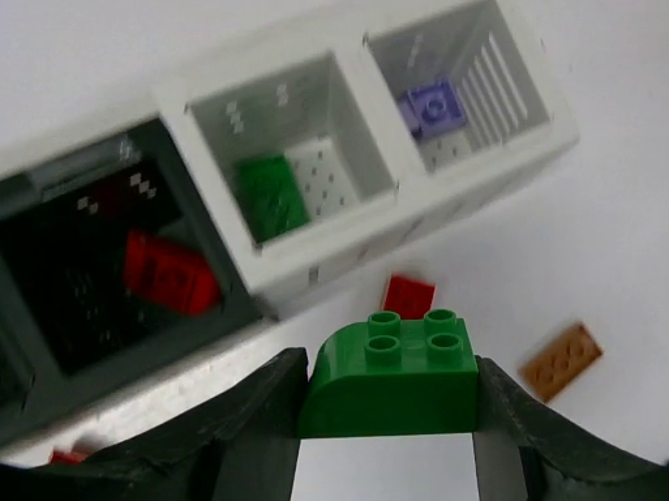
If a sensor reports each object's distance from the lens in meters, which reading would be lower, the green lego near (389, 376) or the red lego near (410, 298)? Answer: the green lego
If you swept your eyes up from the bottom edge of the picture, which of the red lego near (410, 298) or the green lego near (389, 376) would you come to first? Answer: the green lego
